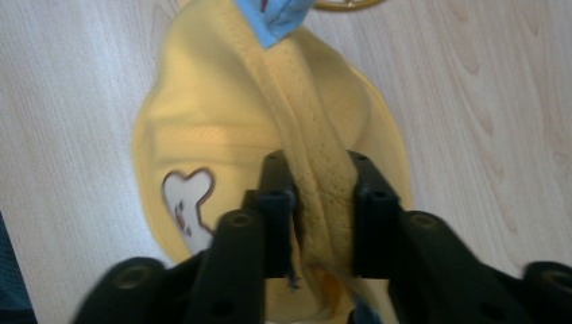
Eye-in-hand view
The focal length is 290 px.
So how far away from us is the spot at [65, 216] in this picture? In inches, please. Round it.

It's roughly 7 in from the lens.

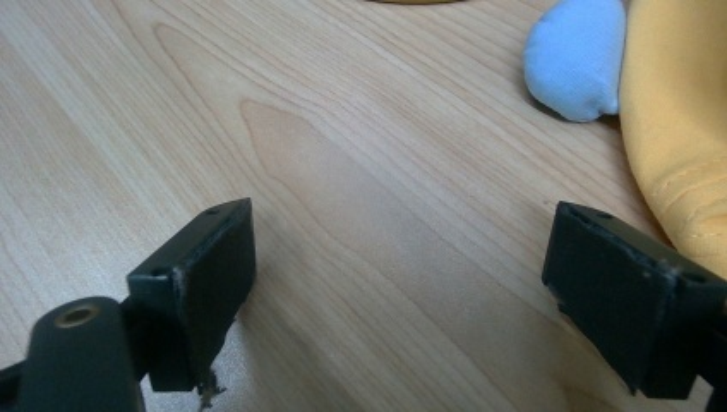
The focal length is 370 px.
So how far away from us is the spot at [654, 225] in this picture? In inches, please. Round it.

It's roughly 4 in from the lens.

